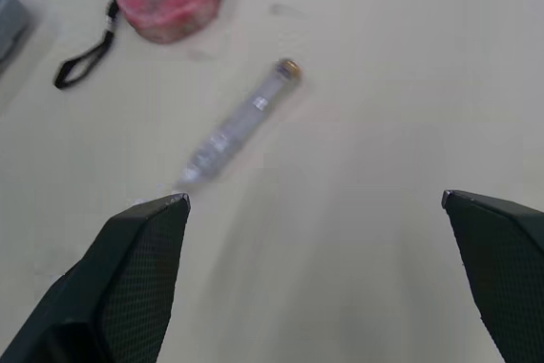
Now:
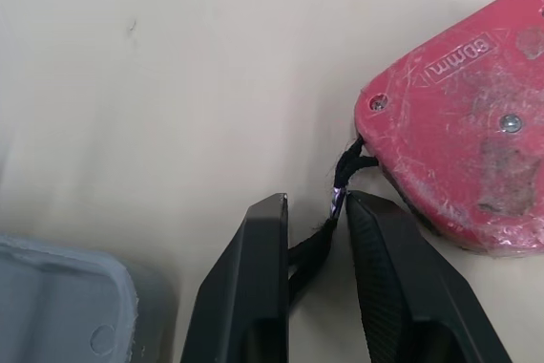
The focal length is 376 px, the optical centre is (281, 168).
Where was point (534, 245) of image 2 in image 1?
[152, 21]
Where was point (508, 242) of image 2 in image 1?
[145, 19]
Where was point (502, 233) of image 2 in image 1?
[144, 15]
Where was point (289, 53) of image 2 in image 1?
out of view
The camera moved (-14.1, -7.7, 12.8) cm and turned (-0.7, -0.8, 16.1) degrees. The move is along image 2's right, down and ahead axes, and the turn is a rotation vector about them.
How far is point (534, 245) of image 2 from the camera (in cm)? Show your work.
Same point in image 1: (152, 21)
Lens distortion: small
With the camera's turn undone = (152, 21) rotated by (0.7, 0.8, -16.1) degrees = (121, 57)
Parallax in x = 121 − 534 = -413 px
Pixels from centre = 121 − 281 = -160 px
Depth = (focal length × move right − pixels from centre × move ahead) ÷ parallax = (376 × (-14.1) − (-160) × 12.8) ÷ (-413) = (-5301.6 − (-2048)) ÷ (-413) = -3253.6 ÷ (-413) = 7.9 cm
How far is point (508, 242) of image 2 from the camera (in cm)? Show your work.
Same point in image 1: (145, 19)
Lens distortion: small
With the camera's turn undone = (145, 19) rotated by (0.7, 0.8, -16.1) degrees = (114, 57)
Parallax in x = 114 − 508 = -394 px
Pixels from centre = 114 − 281 = -167 px
Depth = (focal length × move right − pixels from centre × move ahead) ÷ parallax = (376 × (-14.1) − (-167) × 12.8) ÷ (-394) = (-5301.6 − (-2137.6)) ÷ (-394) = -3164 ÷ (-394) = 8.0 cm
